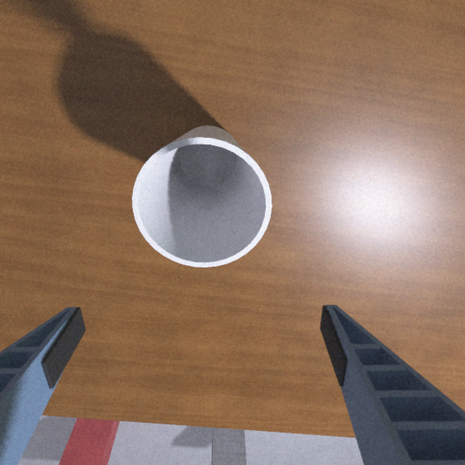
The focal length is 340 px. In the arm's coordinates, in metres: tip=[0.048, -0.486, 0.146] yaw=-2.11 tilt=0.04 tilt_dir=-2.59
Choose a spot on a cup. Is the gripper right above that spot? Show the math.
Cup: at (202, 199)
Going straight down, the gripper lands at: (212, 172)
Offset right in the picture ≈ -0.007 m
Offset up in the picture ≈ -0.014 m
Picture right, in the arm's axes = (cos(yaw), sin(yaw)) = (cos(-2.11), sin(-2.11)) = (-0.513, -0.858)
Picture up, in the arm's axes = (-sin(yaw), cos(yaw)) = (0.858, -0.513)
Move = offset right × picture right + offset up × picture up = -0.007 × (-0.513, -0.858) + (-0.014) × (0.858, -0.513) = (-0.008, 0.013) m
Target = tip + move = (0.048, -0.486) + (-0.008, 0.013) = (0.040, -0.473) m
Length of the move = √((-0.008)² + 0.013²) = 0.015 m
Lined up (within 0.02 m)? 0.015 < 0.02, so yes
